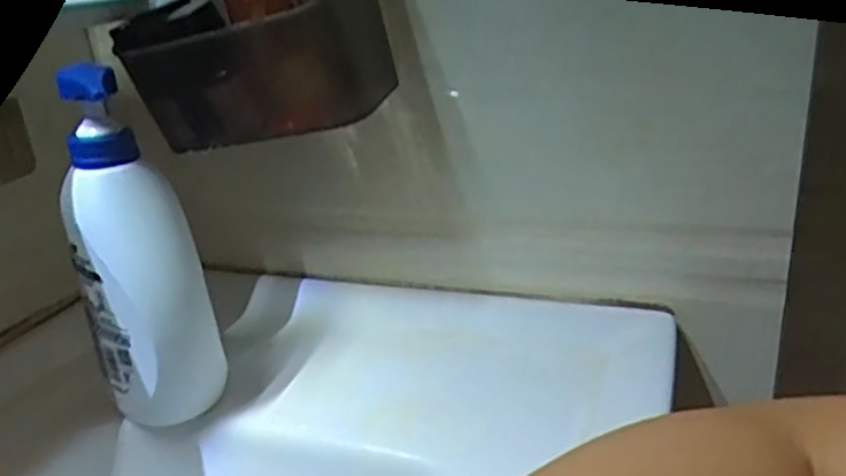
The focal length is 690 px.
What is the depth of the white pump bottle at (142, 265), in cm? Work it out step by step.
Edge pixels: (81, 62), (180, 424)
Actual size ≈ 22.2 cm
Apparent size = √((180 − 81)² + (424 − 62)²) = 375 px
Distance = focal length × actual size / apparent size = 690 × 22.2 / 375 = 40.8 cm
